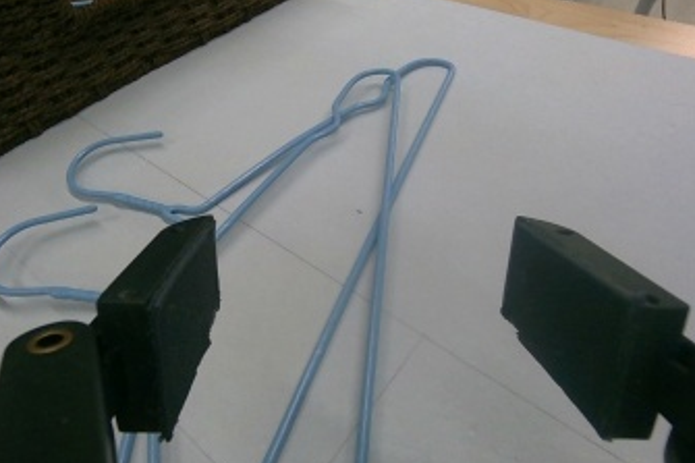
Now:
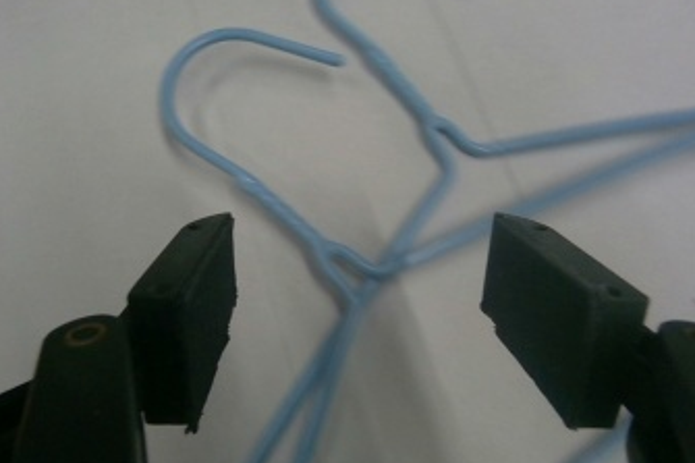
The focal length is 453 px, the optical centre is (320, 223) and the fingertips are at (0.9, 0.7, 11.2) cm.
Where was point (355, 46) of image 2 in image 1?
[106, 199]
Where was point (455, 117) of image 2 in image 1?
[179, 201]
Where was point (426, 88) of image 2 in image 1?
[157, 197]
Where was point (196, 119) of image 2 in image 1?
[16, 283]
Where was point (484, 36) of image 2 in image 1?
[181, 159]
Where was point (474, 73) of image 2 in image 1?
[182, 177]
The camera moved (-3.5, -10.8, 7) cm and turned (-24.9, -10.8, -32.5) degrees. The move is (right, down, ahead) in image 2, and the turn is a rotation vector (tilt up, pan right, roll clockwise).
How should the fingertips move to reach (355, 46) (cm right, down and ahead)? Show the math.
In image 1: (106, 199)
Lens distortion: small
With the camera's turn undone = (106, 199) rotated by (24.9, 10.8, 32.5) degrees = (281, -105)
Disparity in y = -105 - 46 = -151 px
Pixels from centre = -105 - 223 = -328 px
Depth = (focal length * move down - pixels from centre * move ahead) / disparity = (453 * (-10.8) - (-328) * 7) / (-151) = (-4892.4 - (-2296)) / (-151) = -2596.4 / (-151) = 17.2 cm
Right of the camera = (x - centre x) * depth / focal length = (355 - 320) * 17.2 / 453 = 1.3 cm
Down from the camera = (y - centre y) * depth / focal length = (46 - 223) * 17.2 / 453 = -6.7 cm
Offset = (right, down, depth) - fingertips = (1.3, -6.7, 17.2) - (0.9, 0.7, 11.2) = (0.4, -7.4, 6.0) cm
Between the fingers? no
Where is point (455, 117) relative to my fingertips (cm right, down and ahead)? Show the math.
In image 1: (179, 201)
Lens distortion: small
With the camera's turn undone = (179, 201) rotated by (24.9, 10.8, 32.5) degrees = (348, -60)
Disparity in y = -60 - 117 = -177 px
Pixels from centre = -60 - 223 = -283 px
Depth = (focal length * move down - pixels from centre * move ahead) / disparity = (453 * (-10.8) - (-283) * 7) / (-177) = (-4892.4 - (-1981)) / (-177) = -2911.4 / (-177) = 16.4 cm
Right of the camera = (x - centre x) * depth / focal length = (455 - 320) * 16.4 / 453 = 4.9 cm
Down from the camera = (y - centre y) * depth / focal length = (117 - 223) * 16.4 / 453 = -3.8 cm
Offset = (right, down, depth) - fingertips = (4.9, -3.8, 16.4) - (0.9, 0.7, 11.2) = (4.0, -4.5, 5.2) cm
Between the fingers? no
